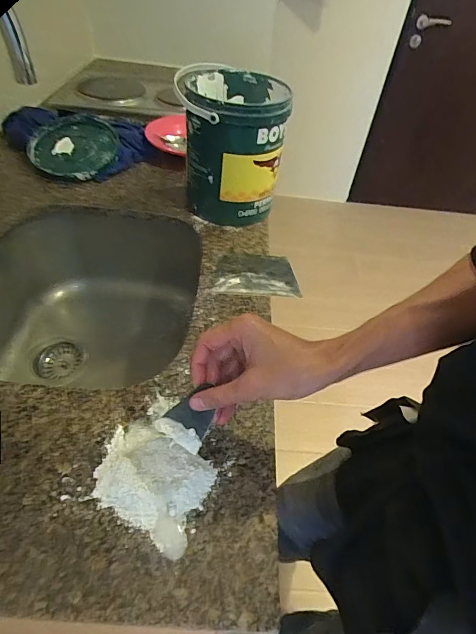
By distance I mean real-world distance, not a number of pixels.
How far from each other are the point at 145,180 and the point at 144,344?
1.054 feet

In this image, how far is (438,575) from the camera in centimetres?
26.4

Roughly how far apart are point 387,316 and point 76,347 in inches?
22.97

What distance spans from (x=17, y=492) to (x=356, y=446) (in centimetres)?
36.3

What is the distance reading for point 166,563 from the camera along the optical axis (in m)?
0.324

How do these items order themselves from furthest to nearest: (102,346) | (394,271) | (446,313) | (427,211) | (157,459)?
(427,211) → (394,271) → (102,346) → (157,459) → (446,313)

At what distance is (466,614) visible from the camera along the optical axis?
0.238 metres

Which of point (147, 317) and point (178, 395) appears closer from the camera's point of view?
point (178, 395)

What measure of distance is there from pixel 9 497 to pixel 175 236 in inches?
18.84

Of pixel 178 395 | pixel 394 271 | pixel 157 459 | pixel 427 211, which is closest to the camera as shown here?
pixel 157 459

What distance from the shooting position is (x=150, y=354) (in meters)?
0.734

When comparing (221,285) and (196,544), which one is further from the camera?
(221,285)

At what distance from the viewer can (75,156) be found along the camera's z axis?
0.717 metres

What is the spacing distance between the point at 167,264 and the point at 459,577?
0.643 metres

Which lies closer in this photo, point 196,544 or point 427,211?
point 196,544

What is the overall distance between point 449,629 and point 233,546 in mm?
167

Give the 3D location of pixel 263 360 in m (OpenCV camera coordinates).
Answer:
(0.022, 0.038, 0.331)

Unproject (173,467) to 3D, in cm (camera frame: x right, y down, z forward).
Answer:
(-6.2, 14.5, 36.7)

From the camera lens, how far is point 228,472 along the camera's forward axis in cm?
38.1

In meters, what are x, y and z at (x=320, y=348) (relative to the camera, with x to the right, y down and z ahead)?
(0.073, 0.028, 0.335)

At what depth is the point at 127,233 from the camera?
71.4 centimetres

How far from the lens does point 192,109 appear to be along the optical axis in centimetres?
54.5

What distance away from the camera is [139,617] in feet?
0.973
